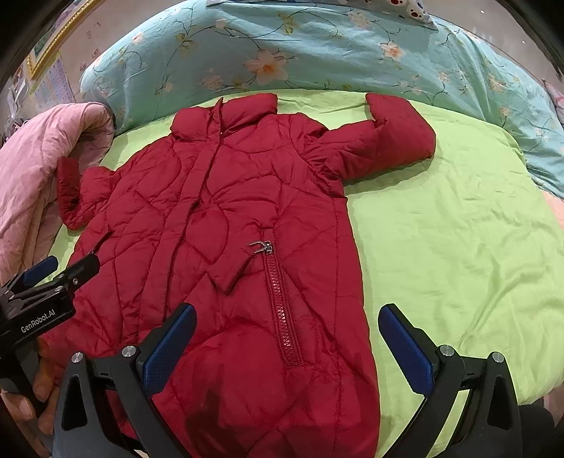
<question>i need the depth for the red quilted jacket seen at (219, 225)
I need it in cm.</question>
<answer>24.0 centimeters</answer>
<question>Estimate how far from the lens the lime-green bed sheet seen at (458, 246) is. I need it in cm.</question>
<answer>20.6 centimeters</answer>
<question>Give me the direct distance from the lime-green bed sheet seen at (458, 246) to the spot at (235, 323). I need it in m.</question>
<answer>0.274 meters</answer>
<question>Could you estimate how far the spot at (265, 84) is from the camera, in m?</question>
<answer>0.436 meters</answer>
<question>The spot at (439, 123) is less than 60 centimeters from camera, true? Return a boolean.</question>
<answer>True</answer>
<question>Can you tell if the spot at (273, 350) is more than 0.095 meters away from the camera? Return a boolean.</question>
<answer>True</answer>
